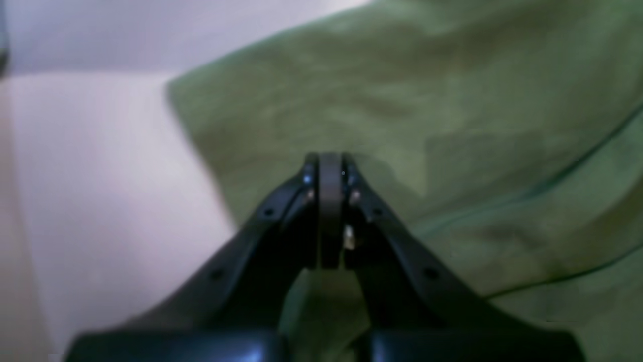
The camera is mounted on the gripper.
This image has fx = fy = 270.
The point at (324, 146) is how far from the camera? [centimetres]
12.2 centimetres or so.
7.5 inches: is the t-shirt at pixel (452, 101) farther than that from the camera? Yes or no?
No
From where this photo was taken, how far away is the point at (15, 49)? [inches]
It's 5.2 inches away.
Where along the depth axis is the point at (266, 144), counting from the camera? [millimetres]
Its depth is about 122 millimetres.
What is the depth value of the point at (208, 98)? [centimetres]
The point at (208, 98) sits about 12.1 centimetres away.
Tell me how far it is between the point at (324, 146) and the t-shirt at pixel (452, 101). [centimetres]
Just about 5.7 centimetres.
